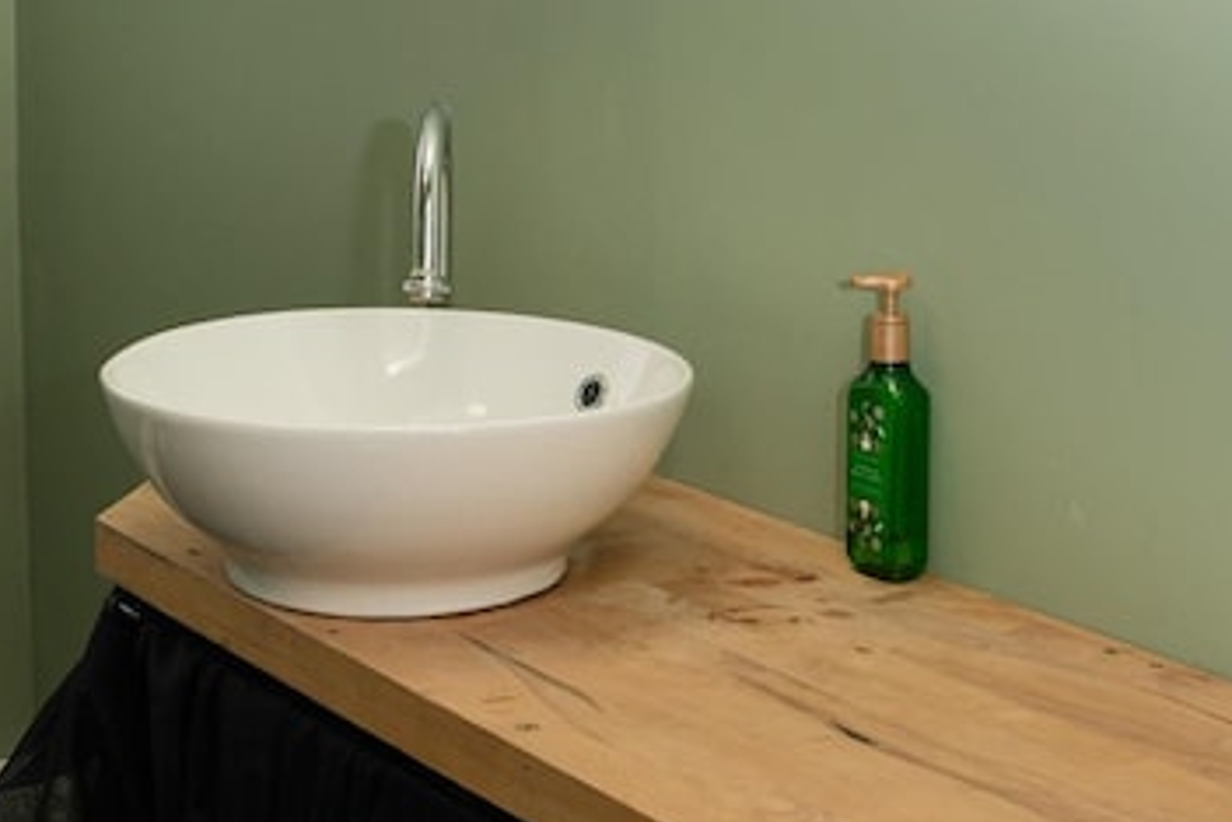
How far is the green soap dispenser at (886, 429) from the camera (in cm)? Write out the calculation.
Endpoints: (888, 272), (886, 583)
Real size ≈ 22.2 cm
Size in the image = √((888 − 886)² + (583 − 272)²) = 311 px
Focal length ≈ 2930 px
Distance from the camera = focal length × real size ÷ size in the image = 2930 × 22.2 ÷ 311 = 209.2 cm
